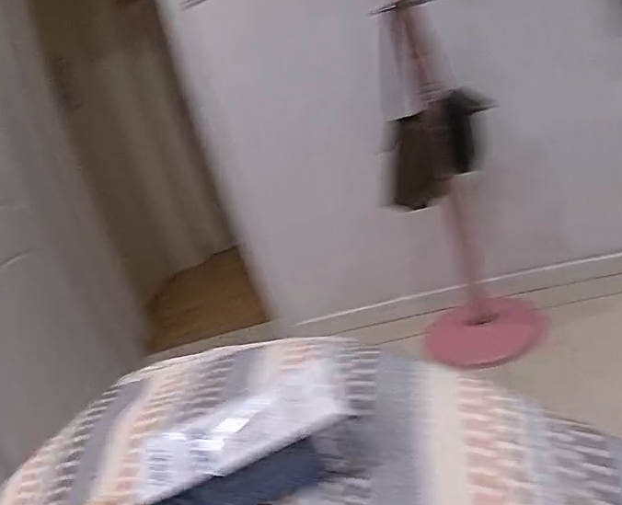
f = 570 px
### Which lies at the greater depth: the spot at 608,469 or the spot at 340,172? Reply in plain English.
The spot at 340,172, I'd say.

### Any idea how far the spot at 292,316 is from the spot at 333,78? Reply in plain English.
About 2.8 feet, straight-line.

### What's the straight distance from the spot at 563,95 over to the spot at 340,172? Reply in plain English.
The distance is about 2.4 feet.

### Looking at this photo, would you say the spot at 292,316 is nearer to the camera than the spot at 1,324? (Y/N)
N

